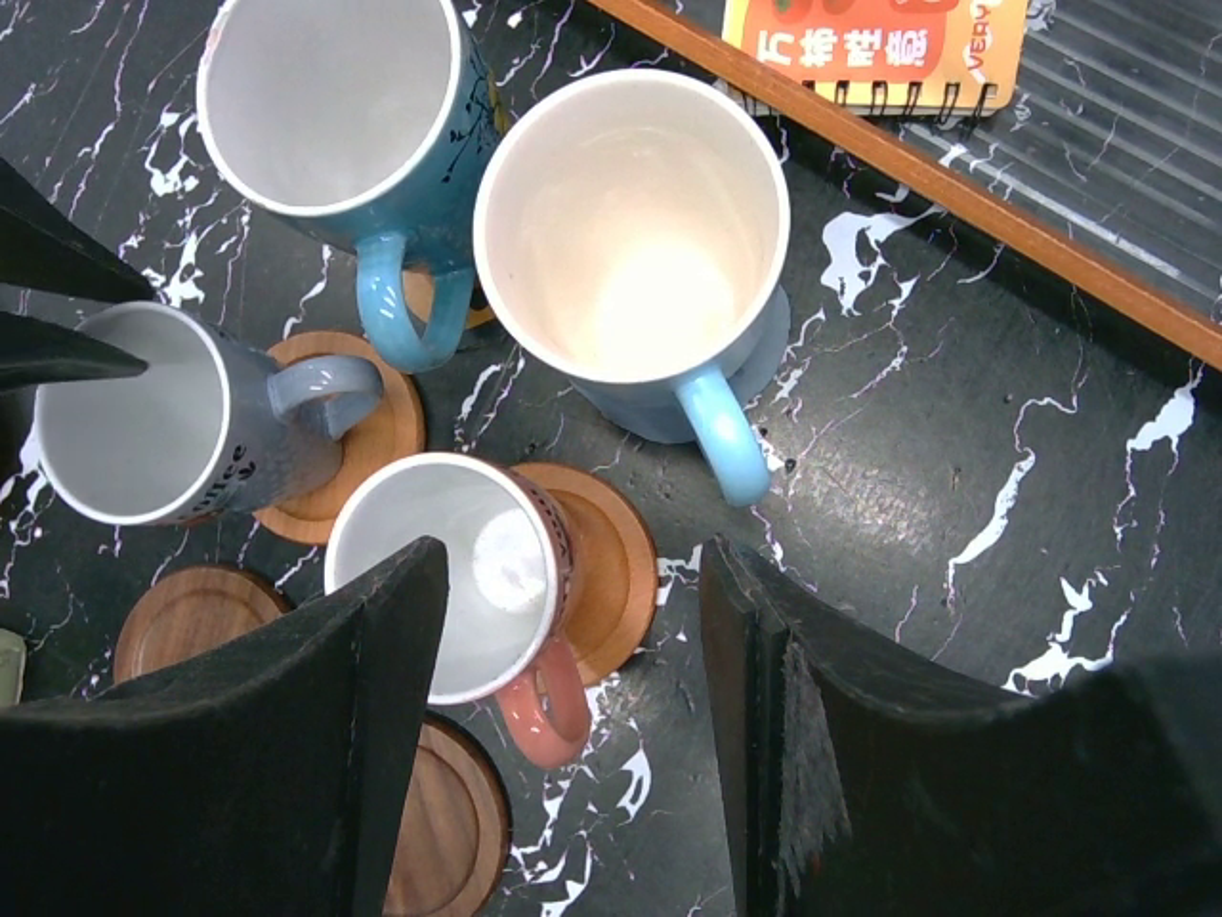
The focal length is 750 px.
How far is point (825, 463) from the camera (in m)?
0.282
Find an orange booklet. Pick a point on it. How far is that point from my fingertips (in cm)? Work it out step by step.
Where the fingertips would meet: at (571, 550), depth ≈ 14.9 cm
Orange booklet: at (871, 56), depth ≈ 27.2 cm
Ahead = object depth − fingertip depth = 27.2 − 14.9 = 12.3 cm
Right of the fingertips ≈ 10.3 cm
Down from the fingertips ≈ -16.6 cm
Total distance = √(ahead² + right² + down²) = √(12.3² + 10.3² + (-16.6)²) = 23.1 cm
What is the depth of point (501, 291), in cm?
19.6
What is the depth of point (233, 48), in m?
0.219
